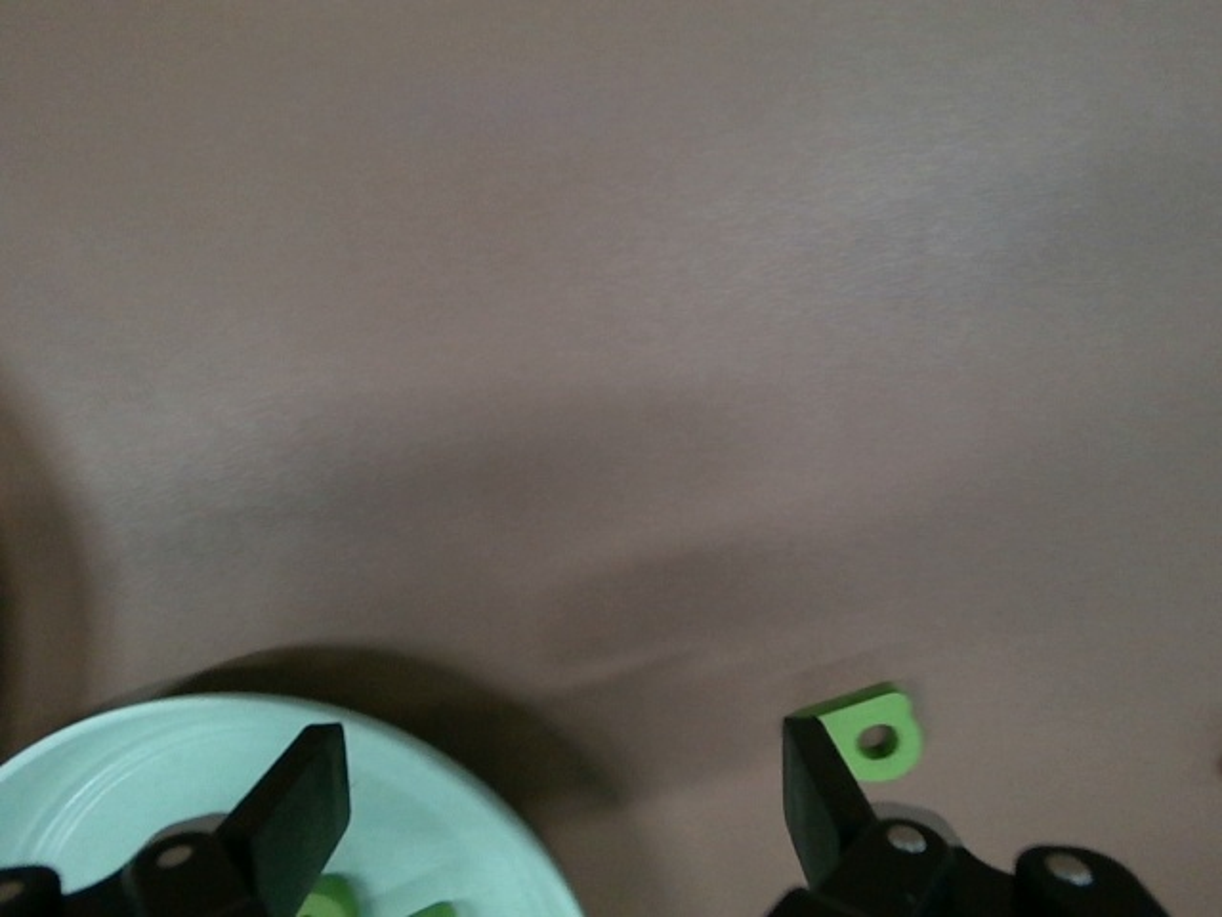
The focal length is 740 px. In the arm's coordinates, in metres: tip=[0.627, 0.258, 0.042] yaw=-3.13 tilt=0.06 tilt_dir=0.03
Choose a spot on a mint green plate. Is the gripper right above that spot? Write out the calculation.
Mint green plate: pixel (86, 793)
Spot straight below the gripper: (586, 652)
Offset right in the picture ≈ -0.142 m
Offset up in the picture ≈ -0.039 m
Picture right, in the arm's axes = (cos(yaw), sin(yaw)) = (cos(-3.13), sin(-3.13)) = (-1.000, -0.012)
Picture up, in the arm's axes = (-sin(yaw), cos(yaw)) = (0.012, -1.000)
Move = offset right × picture right + offset up × picture up = -0.142 × (-1.000, -0.012) + (-0.039) × (0.012, -1.000) = (0.142, 0.041) m
Target = tip + move = (0.627, 0.258) + (0.142, 0.041) = (0.769, 0.299) m
Distance to move = √(0.142² + 0.041²) = 0.148 m
Lined up (within 0.02 m)? 0.148 ≥ 0.02, so no
